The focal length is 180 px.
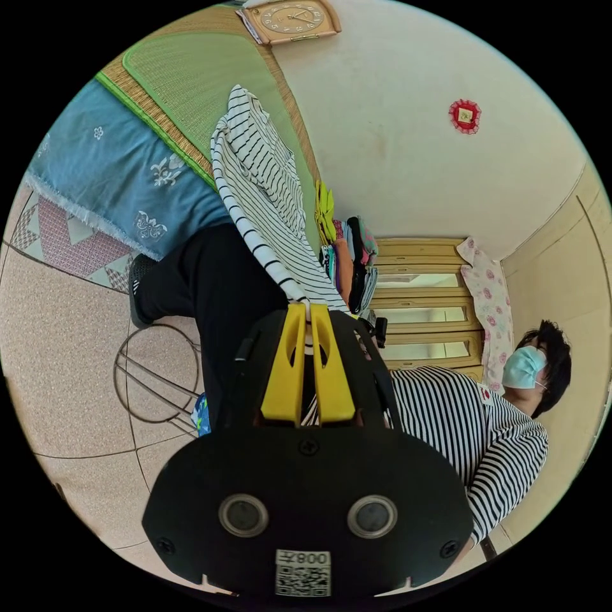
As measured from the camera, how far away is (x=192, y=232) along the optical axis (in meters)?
0.315

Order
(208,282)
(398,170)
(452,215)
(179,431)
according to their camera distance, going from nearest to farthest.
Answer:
(208,282), (179,431), (398,170), (452,215)

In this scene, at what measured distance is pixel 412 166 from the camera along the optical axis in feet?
2.943

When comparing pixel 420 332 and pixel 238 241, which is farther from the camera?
pixel 420 332

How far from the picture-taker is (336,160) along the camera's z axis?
0.976 metres

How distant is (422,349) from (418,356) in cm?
8.3

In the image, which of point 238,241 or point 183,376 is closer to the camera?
point 238,241

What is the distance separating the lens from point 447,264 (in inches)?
59.33

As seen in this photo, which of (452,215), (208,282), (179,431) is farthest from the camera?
(452,215)

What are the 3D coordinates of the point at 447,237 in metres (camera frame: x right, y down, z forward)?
(1.585, -0.840, 1.572)

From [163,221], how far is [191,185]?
0.109m

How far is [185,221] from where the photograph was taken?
0.277 m

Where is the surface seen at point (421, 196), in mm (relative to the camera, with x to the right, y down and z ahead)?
(955, -972, 1148)

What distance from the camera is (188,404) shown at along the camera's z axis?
0.690 m

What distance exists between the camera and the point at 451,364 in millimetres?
1345

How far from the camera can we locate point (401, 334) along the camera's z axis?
156.5 centimetres

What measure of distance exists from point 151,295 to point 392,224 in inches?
76.24

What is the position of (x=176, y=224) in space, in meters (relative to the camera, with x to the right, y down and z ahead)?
(-0.262, -0.173, 0.277)

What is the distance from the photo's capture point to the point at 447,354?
4.621ft

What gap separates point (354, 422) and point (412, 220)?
77.67 inches

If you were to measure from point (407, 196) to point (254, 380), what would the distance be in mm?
1729

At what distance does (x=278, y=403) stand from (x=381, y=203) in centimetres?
172.5

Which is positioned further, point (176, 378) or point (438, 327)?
point (438, 327)
